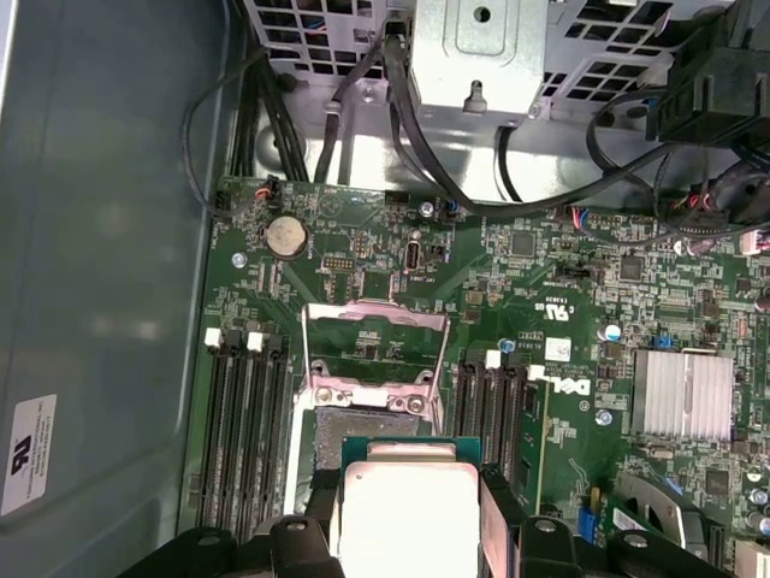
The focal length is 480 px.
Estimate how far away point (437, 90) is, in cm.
17.1
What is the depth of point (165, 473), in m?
0.225
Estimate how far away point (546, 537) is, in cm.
10.1
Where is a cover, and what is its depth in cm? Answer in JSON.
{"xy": [374, 314], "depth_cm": 23.8}
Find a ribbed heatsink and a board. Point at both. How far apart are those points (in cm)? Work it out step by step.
Ribbed heatsink: at (683, 394), depth ≈ 23.4 cm
Board: at (531, 289), depth ≈ 24.9 cm
Offset across the image ≈ 8.8 cm
Depth offset = 24.9 − 23.4 = 1.5 cm
Distance = √(offset across the image² + depth offset²) = √(8.8² + 1.5²) = 8.9 cm
